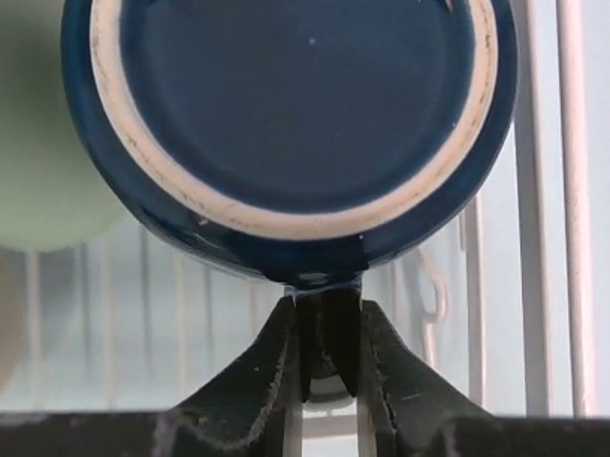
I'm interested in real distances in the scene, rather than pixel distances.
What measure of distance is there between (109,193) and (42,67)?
0.215 ft

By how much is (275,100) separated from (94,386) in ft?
0.613

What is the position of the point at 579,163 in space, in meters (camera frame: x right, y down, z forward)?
(0.123, -0.029, 0.257)

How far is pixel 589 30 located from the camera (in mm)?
261

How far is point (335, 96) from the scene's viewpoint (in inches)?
4.29

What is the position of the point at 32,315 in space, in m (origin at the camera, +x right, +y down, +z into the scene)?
(-0.115, 0.037, 0.250)

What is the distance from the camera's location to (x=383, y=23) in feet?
0.368

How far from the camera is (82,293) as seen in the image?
0.823ft

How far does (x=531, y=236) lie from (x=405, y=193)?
0.172 metres

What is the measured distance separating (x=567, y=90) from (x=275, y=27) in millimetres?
194

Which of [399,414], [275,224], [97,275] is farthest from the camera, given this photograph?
[97,275]

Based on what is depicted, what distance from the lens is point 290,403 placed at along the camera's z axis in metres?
0.083

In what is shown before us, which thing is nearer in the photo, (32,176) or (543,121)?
(32,176)

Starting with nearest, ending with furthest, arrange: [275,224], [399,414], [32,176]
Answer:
[399,414]
[275,224]
[32,176]

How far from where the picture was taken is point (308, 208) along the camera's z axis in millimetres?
104

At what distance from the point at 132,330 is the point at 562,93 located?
0.217 metres

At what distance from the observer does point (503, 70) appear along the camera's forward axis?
110 mm

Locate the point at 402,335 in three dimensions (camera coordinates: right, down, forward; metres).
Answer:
(0.043, 0.047, 0.253)

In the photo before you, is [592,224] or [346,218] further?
[592,224]

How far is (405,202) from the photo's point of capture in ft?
0.346

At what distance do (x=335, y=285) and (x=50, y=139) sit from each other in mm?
82

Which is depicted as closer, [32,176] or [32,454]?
[32,454]

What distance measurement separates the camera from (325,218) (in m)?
0.104
